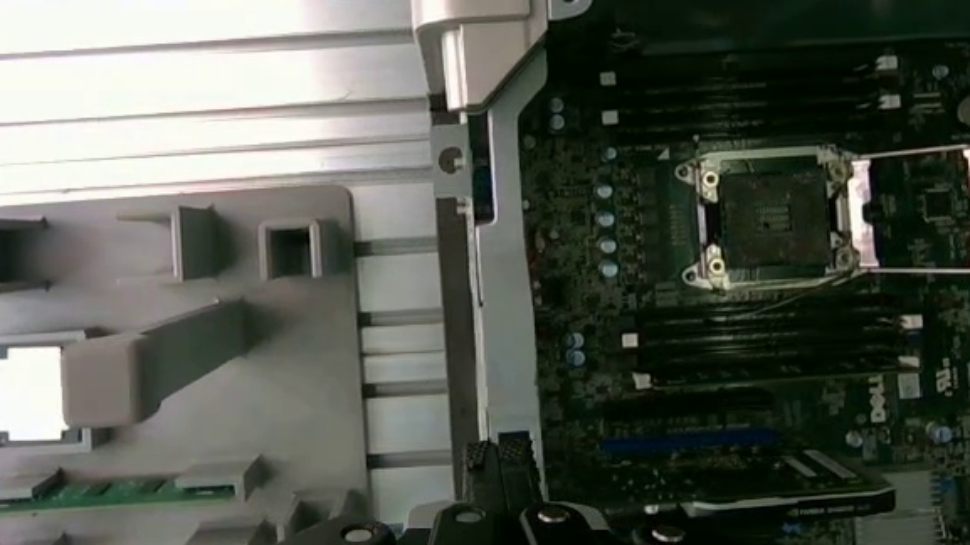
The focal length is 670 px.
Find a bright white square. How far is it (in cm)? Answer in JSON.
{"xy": [27, 392], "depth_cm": 35.2}
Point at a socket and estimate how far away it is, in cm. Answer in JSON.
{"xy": [759, 217], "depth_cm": 35.5}
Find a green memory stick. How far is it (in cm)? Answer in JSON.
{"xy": [106, 490], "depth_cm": 35.2}
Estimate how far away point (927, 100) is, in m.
0.360
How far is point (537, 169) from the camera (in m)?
0.358
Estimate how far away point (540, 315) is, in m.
0.353
